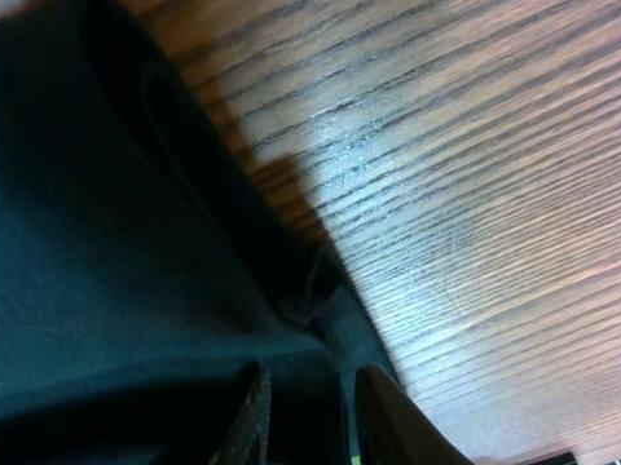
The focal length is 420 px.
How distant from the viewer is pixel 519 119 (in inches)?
3.98

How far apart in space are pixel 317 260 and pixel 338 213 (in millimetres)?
17

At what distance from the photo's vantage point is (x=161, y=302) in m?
0.118

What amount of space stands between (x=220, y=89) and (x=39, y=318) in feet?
0.268

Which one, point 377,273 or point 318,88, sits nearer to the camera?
point 318,88

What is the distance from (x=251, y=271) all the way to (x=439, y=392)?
0.122m

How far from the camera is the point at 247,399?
0.241ft

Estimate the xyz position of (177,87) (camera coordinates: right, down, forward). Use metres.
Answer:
(-0.026, -0.029, 0.083)

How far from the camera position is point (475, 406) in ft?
0.683

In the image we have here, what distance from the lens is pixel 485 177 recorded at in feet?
0.366

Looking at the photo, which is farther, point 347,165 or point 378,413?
point 347,165

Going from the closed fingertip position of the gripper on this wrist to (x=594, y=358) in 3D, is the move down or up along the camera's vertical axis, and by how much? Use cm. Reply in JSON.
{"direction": "down", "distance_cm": 2.4}

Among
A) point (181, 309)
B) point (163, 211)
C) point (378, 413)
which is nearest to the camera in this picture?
point (378, 413)

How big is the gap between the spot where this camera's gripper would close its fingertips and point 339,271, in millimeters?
40

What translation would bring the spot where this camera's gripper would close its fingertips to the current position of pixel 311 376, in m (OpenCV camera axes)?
(0.000, 0.019, 0.061)

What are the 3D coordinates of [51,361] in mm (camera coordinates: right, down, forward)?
(-78, 38, 125)

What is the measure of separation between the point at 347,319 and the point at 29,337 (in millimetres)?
95

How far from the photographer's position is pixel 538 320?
0.538 feet

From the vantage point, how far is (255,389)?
8.0 centimetres

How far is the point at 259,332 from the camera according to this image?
13.1 cm

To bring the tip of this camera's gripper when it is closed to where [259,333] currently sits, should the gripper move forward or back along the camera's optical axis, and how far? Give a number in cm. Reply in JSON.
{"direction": "forward", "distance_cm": 3.7}

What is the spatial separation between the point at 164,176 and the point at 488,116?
0.251 ft

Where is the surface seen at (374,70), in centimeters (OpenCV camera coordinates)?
(1.3, -3.4, 8.8)

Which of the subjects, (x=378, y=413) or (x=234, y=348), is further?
(x=234, y=348)

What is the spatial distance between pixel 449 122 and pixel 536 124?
0.076 ft

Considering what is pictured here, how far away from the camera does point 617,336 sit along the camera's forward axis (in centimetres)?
18.3

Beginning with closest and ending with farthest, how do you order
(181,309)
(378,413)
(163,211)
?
(378,413) → (163,211) → (181,309)
